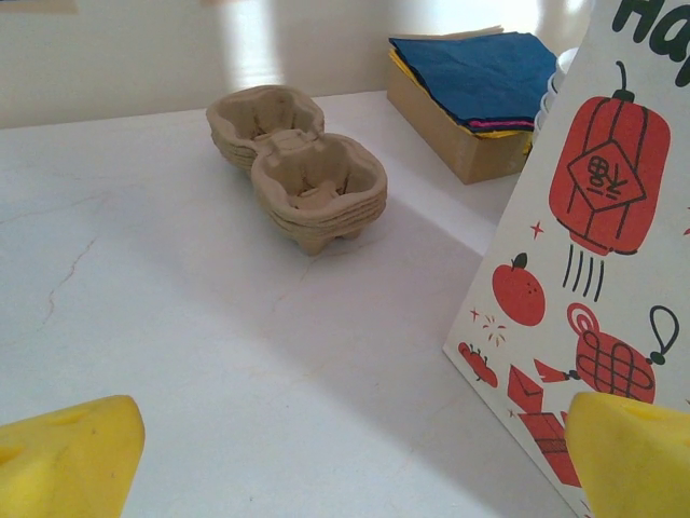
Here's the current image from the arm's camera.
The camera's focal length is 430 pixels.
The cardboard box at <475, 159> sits 15.7 inches from the gripper's fingertips.
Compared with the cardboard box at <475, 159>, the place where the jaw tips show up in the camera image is lower.
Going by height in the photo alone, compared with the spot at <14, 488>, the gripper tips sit higher.
